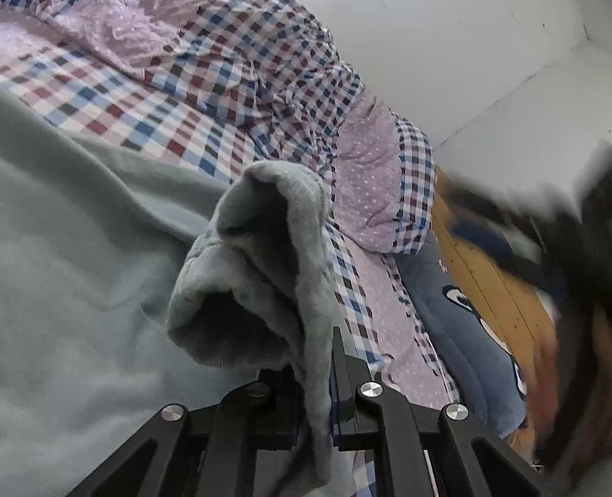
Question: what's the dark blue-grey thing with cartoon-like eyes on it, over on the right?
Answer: it looks like a cushion or pillow with a cartoon face on it.

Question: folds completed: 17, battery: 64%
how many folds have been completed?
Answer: 17 folds

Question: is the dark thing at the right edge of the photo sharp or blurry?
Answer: it's quite blurry, while the gripper near the bottom is much clearer.

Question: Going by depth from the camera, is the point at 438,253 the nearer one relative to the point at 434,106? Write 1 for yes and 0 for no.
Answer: 1

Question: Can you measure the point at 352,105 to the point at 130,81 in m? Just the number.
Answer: 0.705

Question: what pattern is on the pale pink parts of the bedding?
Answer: the pale pink parts have small white dots on them.

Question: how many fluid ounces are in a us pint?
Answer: 16 fluid ounces

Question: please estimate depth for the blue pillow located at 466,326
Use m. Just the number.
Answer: 0.685

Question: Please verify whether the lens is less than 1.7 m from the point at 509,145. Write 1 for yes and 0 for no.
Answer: 1

